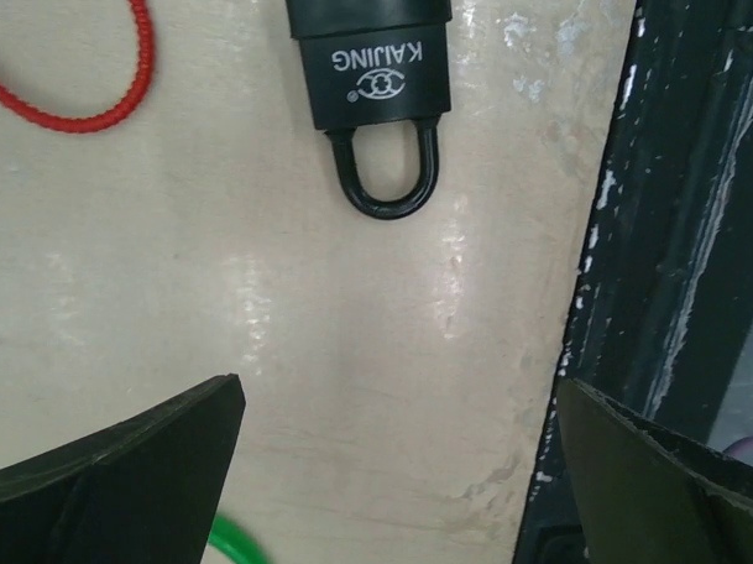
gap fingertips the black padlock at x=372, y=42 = 4.6in
